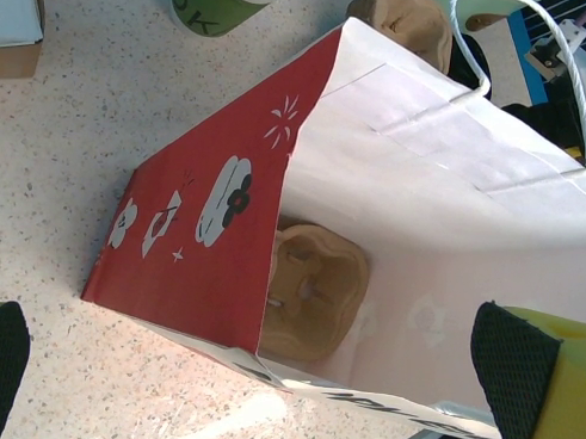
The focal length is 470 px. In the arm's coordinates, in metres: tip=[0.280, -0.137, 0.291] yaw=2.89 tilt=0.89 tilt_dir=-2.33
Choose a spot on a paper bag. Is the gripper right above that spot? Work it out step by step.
Paper bag: pixel (358, 143)
Going straight down, the gripper lands at: (48, 300)
Gap right in the image: about 0.112 m
Gap up in the image: about 0.079 m
Image right, in the arm's axes = (cos(yaw), sin(yaw)) = (cos(2.89), sin(2.89)) = (-0.969, 0.249)
Image up, in the arm's axes = (-sin(yaw), cos(yaw)) = (-0.249, -0.969)
Move = gap right * image right + gap up * image up = 0.112 * (-0.969, 0.249) + 0.079 * (-0.249, -0.969) = (-0.128, -0.049) m
New position = tip + move = (0.280, -0.137) + (-0.128, -0.049) = (0.152, -0.186) m
Length of the move = sqrt((-0.128)^2 + (-0.049)^2) = 0.137 m
Lined up (within 0.02 m)? 0.137 >= 0.02, so no
